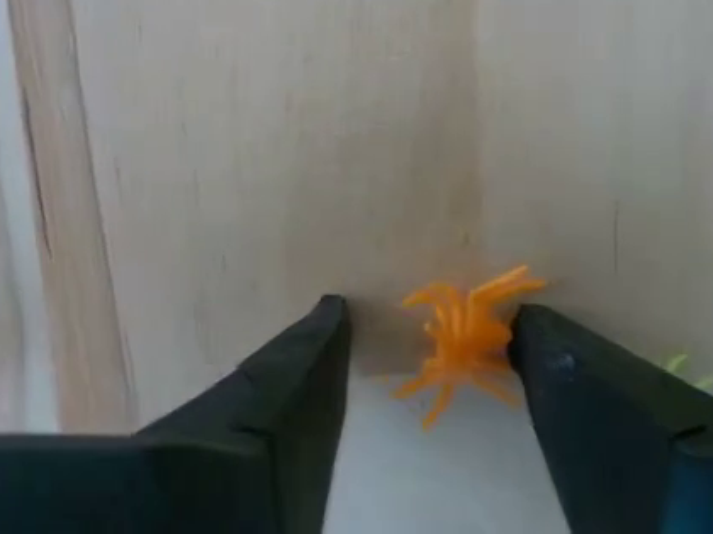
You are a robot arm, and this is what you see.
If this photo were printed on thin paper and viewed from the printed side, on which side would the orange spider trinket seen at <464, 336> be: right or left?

Right

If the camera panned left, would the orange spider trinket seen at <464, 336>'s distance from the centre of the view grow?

Yes

